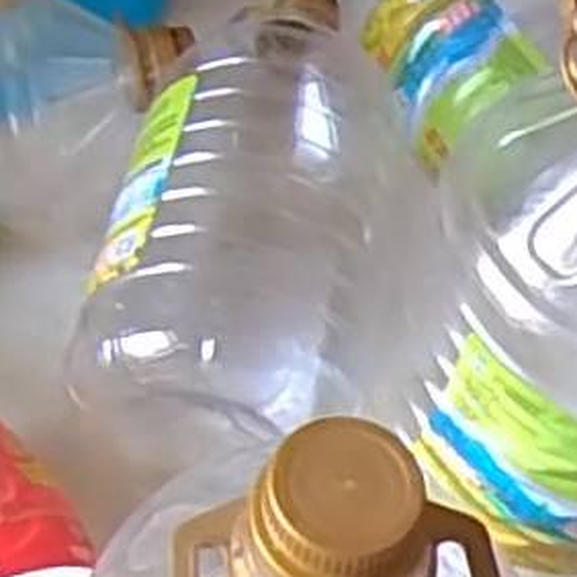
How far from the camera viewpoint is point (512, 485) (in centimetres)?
56.9

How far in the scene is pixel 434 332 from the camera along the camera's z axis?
71.5cm

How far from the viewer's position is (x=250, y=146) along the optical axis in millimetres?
638

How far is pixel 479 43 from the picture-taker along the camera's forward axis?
0.723 meters

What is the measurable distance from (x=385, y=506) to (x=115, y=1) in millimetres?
652

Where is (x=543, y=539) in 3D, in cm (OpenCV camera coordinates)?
(11.5, 11.3, 58.0)

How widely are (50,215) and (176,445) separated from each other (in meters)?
0.202

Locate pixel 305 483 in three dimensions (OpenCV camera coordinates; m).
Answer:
(0.004, 0.049, 0.315)

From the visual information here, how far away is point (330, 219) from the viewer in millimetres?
632

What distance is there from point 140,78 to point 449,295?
22.6cm

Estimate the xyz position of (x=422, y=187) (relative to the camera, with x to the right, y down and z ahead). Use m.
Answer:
(0.080, -0.061, 0.760)

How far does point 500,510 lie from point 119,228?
22.7cm

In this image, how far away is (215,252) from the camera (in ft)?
1.946

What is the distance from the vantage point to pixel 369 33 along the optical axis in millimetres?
766

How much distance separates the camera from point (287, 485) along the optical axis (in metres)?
0.315

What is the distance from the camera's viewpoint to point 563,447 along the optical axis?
1.703 feet

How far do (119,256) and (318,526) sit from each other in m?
0.318

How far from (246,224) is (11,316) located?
198 millimetres
